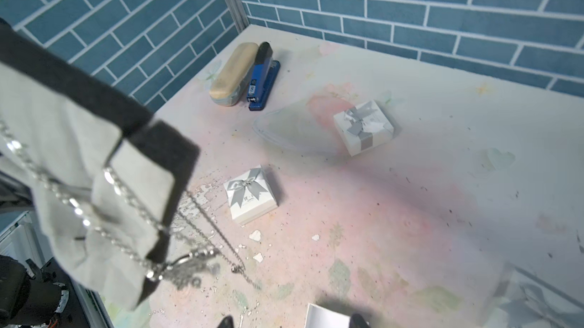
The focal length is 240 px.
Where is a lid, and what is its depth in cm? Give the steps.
Location: (236, 69)
Edges: (216, 99), (252, 42)
Size in the image = √((252 - 216)² + (99 - 42)²) = 67 px
Actual size ≈ 16.8 cm
Depth = focal length · actual size / size in the image = 240 · 16.8 / 67 = 60.2 cm
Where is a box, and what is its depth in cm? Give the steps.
Location: (364, 125)
Edges: (341, 136), (385, 117)
Size in the image = √((385 - 341)² + (136 - 117)²) = 48 px
Actual size ≈ 7.9 cm
Depth = focal length · actual size / size in the image = 240 · 7.9 / 48 = 39.5 cm
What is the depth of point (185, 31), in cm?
68.0
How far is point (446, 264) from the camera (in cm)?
31.1
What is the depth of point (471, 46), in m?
0.432
